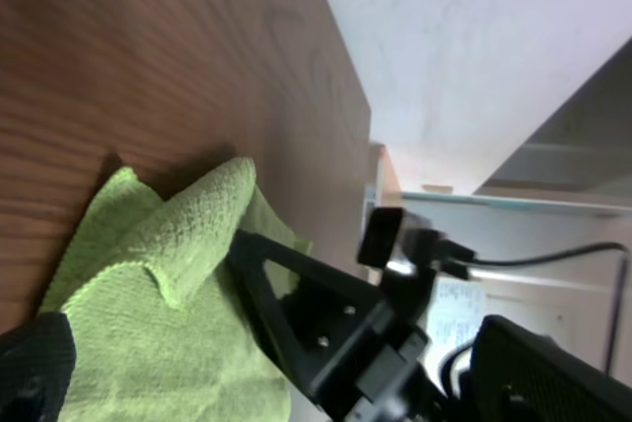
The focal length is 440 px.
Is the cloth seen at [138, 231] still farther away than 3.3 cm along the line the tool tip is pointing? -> yes
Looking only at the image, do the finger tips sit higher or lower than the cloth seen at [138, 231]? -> lower
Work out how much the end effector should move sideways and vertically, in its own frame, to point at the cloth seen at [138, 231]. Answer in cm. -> 5.2 cm left and 2.3 cm down
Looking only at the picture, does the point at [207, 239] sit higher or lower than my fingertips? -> higher
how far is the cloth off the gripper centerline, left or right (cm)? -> 5.2 cm left
